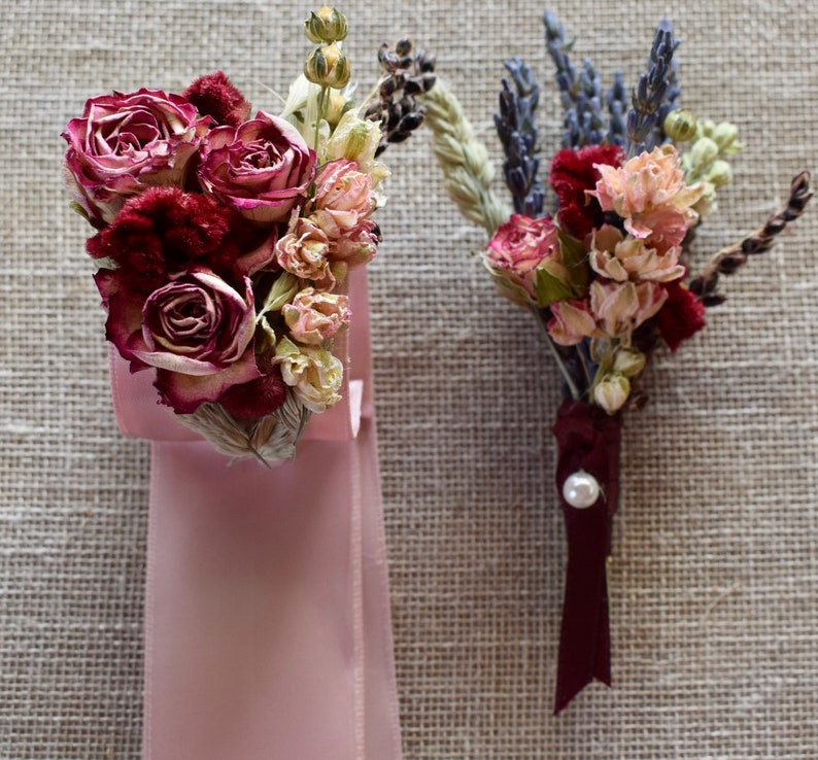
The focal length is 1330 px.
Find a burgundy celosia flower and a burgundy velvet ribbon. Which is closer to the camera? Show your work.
Burgundy celosia flower: at (179, 239), depth ~ 22.1 cm
Burgundy velvet ribbon: at (587, 547), depth ~ 27.8 cm
Depths: 22.1 < 27.8
Closer to the camera: burgundy celosia flower
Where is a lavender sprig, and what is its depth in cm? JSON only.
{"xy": [519, 137], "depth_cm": 27.4}
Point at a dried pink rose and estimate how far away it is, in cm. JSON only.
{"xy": [183, 335], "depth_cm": 21.9}
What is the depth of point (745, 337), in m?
0.297
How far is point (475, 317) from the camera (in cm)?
29.6
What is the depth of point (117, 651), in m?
0.284
